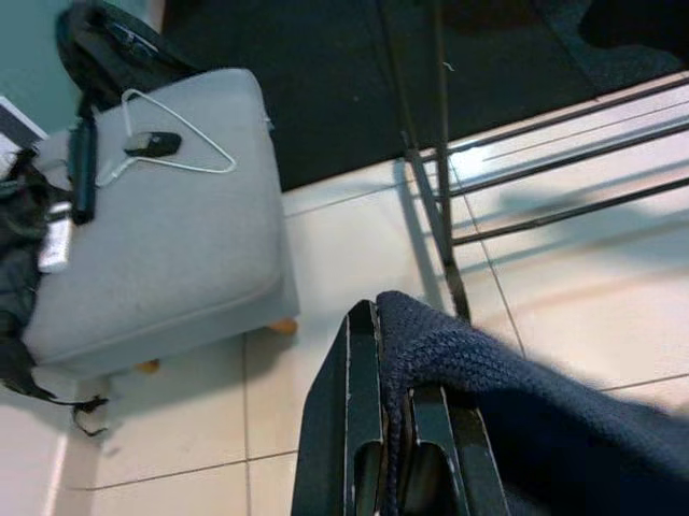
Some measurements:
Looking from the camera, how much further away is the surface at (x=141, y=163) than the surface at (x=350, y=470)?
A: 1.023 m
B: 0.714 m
B
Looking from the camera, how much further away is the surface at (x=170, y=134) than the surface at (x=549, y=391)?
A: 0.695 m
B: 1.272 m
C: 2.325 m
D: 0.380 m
A
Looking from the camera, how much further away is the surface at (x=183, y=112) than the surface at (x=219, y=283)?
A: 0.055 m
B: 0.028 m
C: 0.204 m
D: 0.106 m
C
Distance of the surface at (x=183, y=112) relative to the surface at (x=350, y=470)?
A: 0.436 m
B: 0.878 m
B
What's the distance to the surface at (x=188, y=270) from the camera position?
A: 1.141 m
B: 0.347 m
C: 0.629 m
C
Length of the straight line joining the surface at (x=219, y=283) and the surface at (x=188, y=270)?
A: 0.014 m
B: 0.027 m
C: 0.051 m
C
